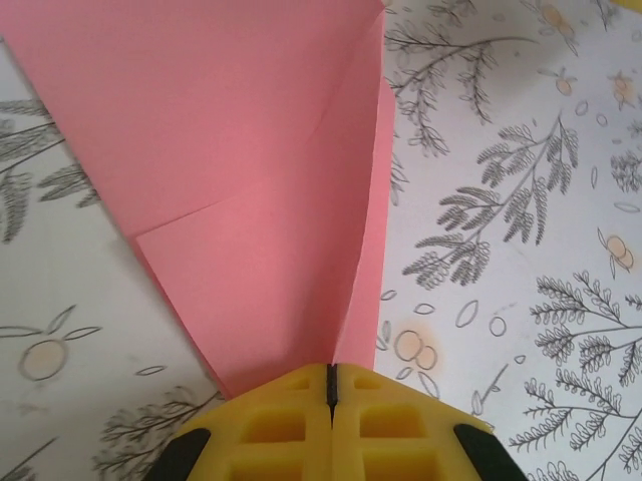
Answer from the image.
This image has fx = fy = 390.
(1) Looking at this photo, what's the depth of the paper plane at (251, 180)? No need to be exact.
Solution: 11 cm
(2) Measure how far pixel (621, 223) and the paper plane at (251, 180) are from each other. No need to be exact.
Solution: 15 cm
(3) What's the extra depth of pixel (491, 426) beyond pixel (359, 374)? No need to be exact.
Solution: 3 cm
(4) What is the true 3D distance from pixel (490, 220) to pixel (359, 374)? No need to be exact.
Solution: 8 cm
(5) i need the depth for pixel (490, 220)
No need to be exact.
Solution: 13 cm
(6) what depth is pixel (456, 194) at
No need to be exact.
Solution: 13 cm
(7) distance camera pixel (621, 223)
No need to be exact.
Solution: 15 cm
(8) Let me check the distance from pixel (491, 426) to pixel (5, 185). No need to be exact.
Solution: 14 cm
